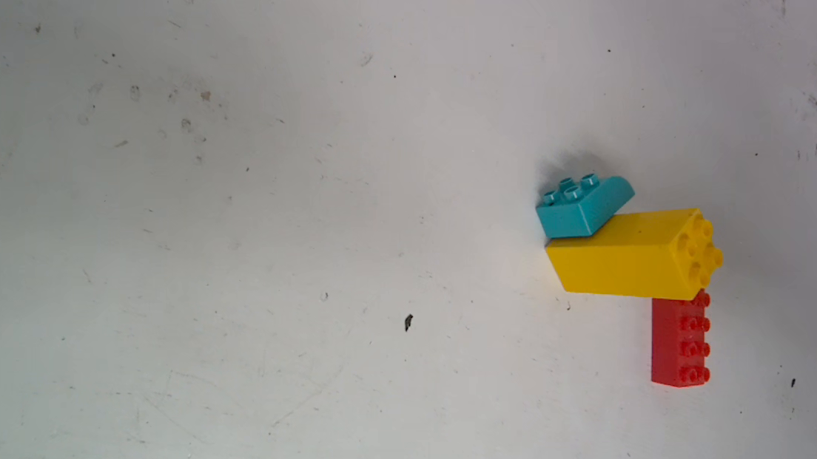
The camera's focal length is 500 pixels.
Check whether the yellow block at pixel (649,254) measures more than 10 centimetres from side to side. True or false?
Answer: False
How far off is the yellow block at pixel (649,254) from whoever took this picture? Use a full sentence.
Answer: From the viewpoint of this photo, the yellow block at pixel (649,254) is 24.9 centimetres away.
